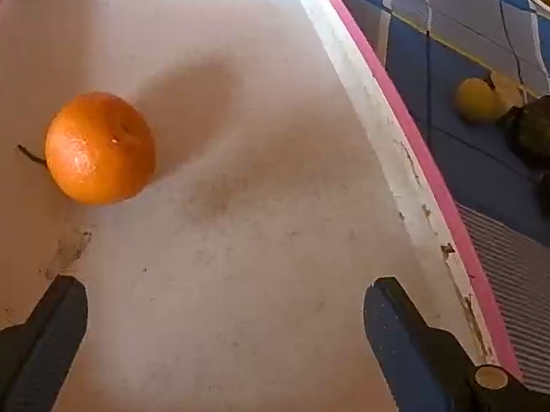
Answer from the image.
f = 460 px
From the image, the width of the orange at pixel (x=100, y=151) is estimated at 38 millimeters.
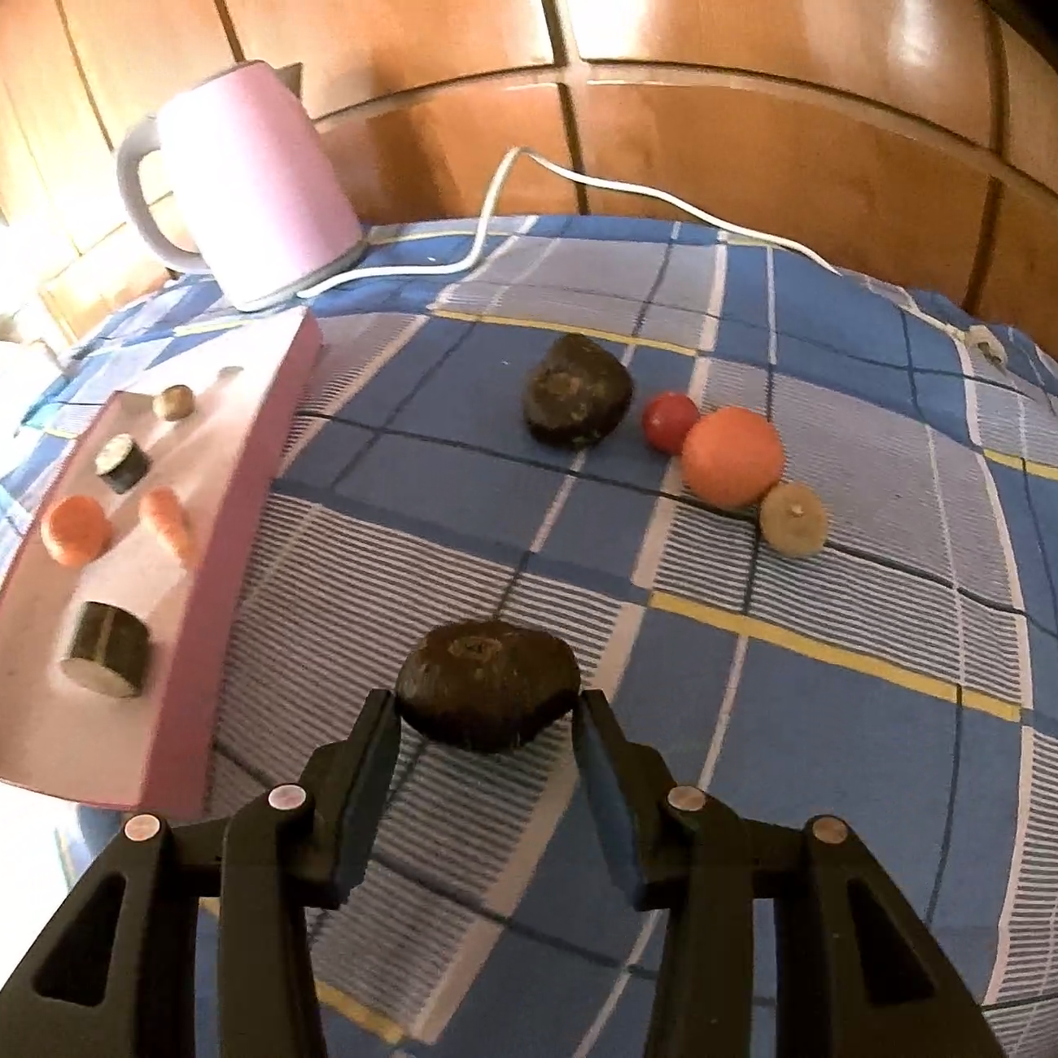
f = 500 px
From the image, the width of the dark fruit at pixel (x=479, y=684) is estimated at 41 millimeters.
